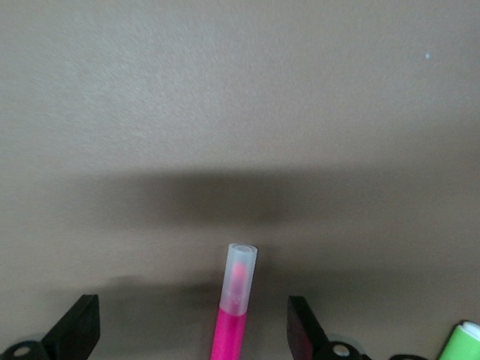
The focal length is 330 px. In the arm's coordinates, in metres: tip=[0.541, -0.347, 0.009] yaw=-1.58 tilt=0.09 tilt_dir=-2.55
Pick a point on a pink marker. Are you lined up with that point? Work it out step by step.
Pink marker: at (237, 280)
Spot straight below the gripper: (194, 290)
Error right in the image: about 0.023 m
Error up in the image: about 0.010 m
Image right, in the arm's axes = (cos(yaw), sin(yaw)) = (cos(-1.58), sin(-1.58)) = (-0.009, -1.000)
Image up, in the arm's axes = (-sin(yaw), cos(yaw)) = (1.000, -0.009)
Move = error right * image right + error up * image up = 0.023 * (-0.009, -1.000) + 0.010 * (1.000, -0.009) = (0.010, -0.023) m
Target = tip + move = (0.541, -0.347) + (0.010, -0.023) = (0.551, -0.370) m
Length of the move = sqrt(0.010^2 + (-0.023)^2) = 0.025 m
Lined up (within 0.02 m)? 0.025 >= 0.02, so no
